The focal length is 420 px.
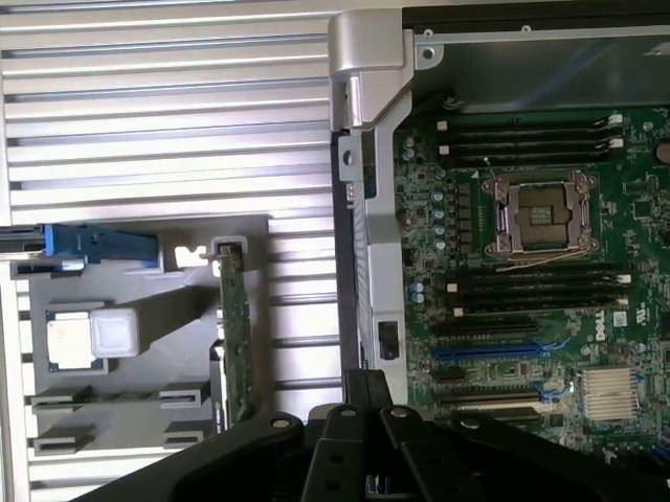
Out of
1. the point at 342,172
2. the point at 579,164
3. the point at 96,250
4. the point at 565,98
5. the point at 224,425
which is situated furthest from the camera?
the point at 579,164

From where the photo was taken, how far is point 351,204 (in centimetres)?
34.8

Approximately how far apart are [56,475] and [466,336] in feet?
1.308

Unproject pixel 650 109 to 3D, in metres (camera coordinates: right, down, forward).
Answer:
(0.275, -0.128, 0.357)

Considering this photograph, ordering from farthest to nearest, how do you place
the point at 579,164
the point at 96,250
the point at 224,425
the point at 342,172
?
1. the point at 579,164
2. the point at 224,425
3. the point at 96,250
4. the point at 342,172

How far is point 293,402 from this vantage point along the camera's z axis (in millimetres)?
381

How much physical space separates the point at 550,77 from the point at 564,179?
10.3cm

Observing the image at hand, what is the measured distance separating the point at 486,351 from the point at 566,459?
0.280 meters

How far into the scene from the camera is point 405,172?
0.356m

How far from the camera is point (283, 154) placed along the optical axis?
37.7 centimetres

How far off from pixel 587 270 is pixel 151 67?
43.0 centimetres

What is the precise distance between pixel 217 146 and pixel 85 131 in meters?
0.123

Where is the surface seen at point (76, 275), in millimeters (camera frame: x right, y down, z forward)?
(-231, 18, 367)

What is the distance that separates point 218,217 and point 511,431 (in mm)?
319

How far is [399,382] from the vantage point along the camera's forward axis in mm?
209

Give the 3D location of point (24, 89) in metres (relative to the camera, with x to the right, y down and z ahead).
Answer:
(-0.285, -0.152, 0.375)

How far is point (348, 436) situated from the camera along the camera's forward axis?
98 millimetres

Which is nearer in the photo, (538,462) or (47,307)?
(538,462)

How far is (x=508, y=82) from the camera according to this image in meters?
0.292

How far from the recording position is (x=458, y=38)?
20.8 centimetres

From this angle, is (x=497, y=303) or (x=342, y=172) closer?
(x=342, y=172)

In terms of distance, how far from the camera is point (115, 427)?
37.4 centimetres

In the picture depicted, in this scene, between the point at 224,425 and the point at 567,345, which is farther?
the point at 567,345
